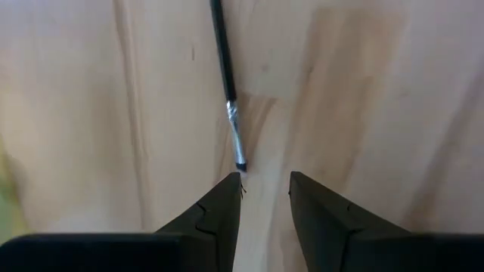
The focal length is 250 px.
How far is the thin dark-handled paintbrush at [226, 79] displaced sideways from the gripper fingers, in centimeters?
Left 2.0 centimeters

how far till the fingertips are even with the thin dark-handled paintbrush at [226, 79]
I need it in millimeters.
44 millimeters

